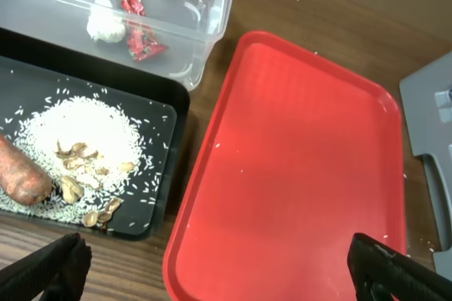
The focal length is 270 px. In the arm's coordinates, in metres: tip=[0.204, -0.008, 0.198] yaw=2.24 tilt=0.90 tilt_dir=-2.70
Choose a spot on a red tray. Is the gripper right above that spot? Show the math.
Red tray: pixel (295, 184)
Going straight down, the gripper lands at: (163, 261)
Offset right in the image ≈ 0.166 m
Offset up in the image ≈ 0.097 m
Image right, in the arm's axes = (cos(yaw), sin(yaw)) = (cos(2.24), sin(2.24)) = (-0.620, 0.784)
Image up, in the arm's axes = (-sin(yaw), cos(yaw)) = (-0.784, -0.620)
Move = offset right × image right + offset up × image up = 0.166 × (-0.620, 0.784) + 0.097 × (-0.784, -0.620) = (-0.179, 0.070) m
Target = tip + move = (0.204, -0.008) + (-0.179, 0.070) = (0.025, 0.062) m
Distance to move = √((-0.179)² + 0.070²) = 0.192 m
Lined up (within 0.02 m)? 0.192 ≥ 0.02, so no
